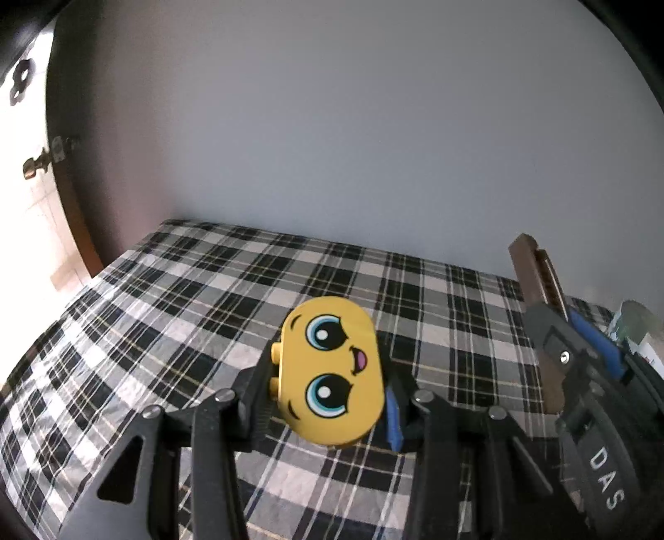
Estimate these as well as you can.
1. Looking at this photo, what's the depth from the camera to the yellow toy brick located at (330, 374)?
about 8.8 centimetres
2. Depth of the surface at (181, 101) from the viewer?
about 24.7 centimetres
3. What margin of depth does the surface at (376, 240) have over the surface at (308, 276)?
about 4.0 centimetres
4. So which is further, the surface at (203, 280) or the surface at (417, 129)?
the surface at (203, 280)
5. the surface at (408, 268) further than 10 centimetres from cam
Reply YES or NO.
YES
